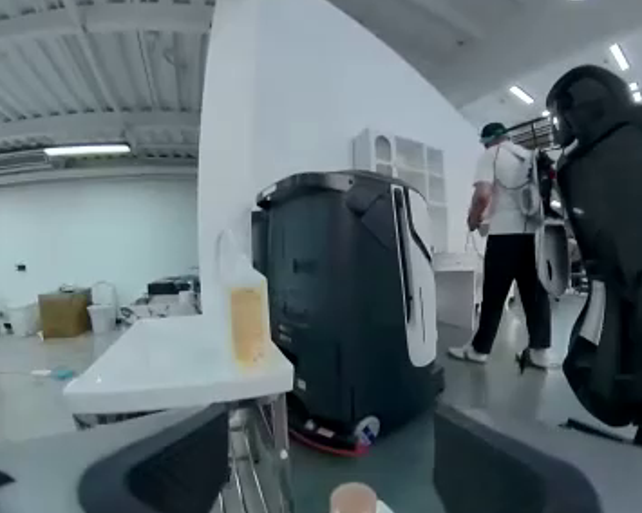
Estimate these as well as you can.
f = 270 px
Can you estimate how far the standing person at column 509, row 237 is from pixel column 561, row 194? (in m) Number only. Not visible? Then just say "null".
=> 0.82
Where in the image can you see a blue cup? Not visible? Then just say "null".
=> null
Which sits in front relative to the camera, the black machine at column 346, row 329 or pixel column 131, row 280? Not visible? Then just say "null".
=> black machine at column 346, row 329
